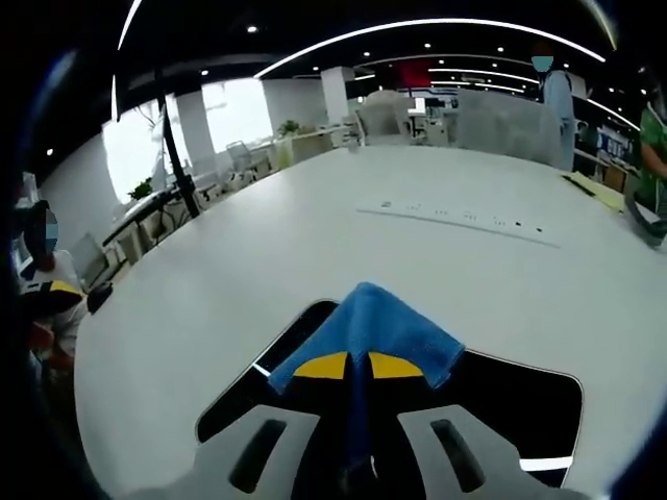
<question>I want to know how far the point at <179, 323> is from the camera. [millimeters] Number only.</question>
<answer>182</answer>
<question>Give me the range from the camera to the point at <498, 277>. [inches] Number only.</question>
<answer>6.6</answer>
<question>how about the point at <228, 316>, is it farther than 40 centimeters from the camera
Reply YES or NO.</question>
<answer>NO.</answer>
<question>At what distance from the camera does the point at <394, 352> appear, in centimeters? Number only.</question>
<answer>11.1</answer>
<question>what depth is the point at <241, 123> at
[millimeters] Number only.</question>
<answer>3786</answer>
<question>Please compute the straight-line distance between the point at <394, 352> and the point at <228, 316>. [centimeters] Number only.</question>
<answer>15.9</answer>
